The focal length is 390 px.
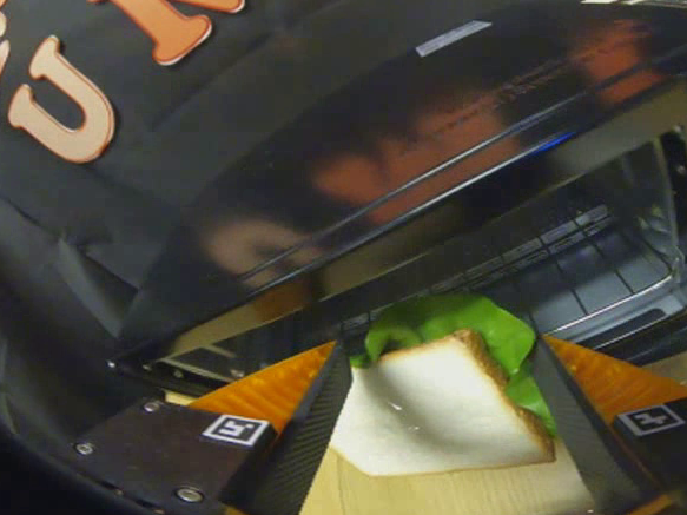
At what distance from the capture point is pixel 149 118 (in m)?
0.596

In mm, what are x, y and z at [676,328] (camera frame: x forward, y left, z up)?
(151, -177, -53)

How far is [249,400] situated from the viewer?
0.359ft

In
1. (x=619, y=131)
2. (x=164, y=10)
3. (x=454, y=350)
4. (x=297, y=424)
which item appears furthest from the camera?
(x=164, y=10)

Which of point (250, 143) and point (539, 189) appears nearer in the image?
point (539, 189)

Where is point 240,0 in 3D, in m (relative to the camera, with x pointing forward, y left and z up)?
(0.431, 0.180, 0.410)

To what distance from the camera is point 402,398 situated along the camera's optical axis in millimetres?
162

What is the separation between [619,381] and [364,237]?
0.089 metres

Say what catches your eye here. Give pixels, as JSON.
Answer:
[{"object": "black toaster oven", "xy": [497, 129]}]

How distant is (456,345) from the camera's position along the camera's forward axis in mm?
144

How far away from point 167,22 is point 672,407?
0.702 metres

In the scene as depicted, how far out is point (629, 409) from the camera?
7.2 cm

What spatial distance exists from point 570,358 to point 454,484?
162 mm

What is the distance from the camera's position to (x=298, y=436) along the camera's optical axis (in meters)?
0.094

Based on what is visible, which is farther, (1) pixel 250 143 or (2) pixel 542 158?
(1) pixel 250 143

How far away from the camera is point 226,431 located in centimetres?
8.1

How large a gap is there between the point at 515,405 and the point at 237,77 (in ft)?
2.007

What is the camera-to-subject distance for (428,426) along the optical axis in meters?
0.159
